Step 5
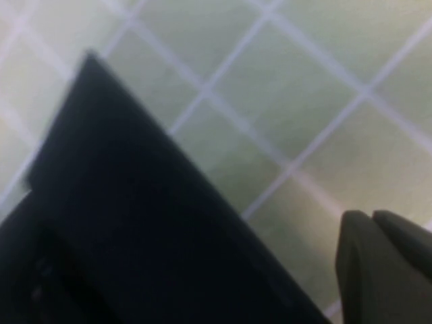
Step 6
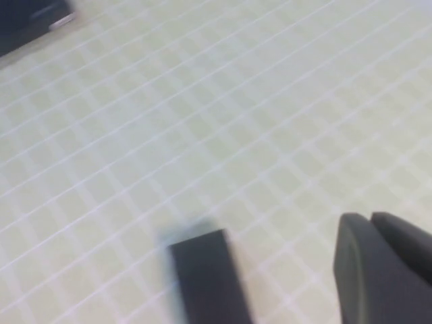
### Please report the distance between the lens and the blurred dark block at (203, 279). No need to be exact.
It's about 44 cm away.

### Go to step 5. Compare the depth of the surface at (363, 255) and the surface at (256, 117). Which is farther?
The surface at (256, 117) is more distant.

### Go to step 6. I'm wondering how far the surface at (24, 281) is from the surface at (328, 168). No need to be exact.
They're about 40 cm apart.

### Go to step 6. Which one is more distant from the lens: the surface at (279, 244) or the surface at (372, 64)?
The surface at (372, 64) sits farther back.

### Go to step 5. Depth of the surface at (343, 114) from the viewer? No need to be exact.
17 cm or so.

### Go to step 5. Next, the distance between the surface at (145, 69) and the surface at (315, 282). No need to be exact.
That's roughly 13 cm.

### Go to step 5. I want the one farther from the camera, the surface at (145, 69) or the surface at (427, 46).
The surface at (145, 69) is the farther one.

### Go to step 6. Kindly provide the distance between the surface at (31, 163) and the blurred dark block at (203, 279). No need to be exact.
Somewhere around 30 cm.

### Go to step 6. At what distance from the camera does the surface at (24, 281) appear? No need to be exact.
48 cm.

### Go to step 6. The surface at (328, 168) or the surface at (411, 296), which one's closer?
It looks like the surface at (411, 296) is nearer.

